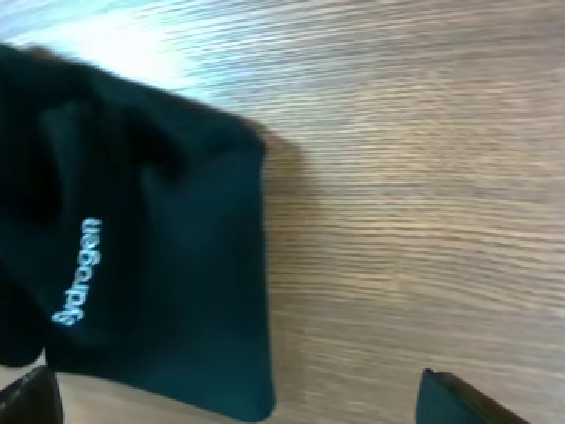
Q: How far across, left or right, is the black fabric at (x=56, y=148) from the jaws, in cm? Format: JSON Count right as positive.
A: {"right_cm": -9.5}
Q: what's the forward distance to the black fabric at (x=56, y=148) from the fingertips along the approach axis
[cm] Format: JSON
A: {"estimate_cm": 15.8}
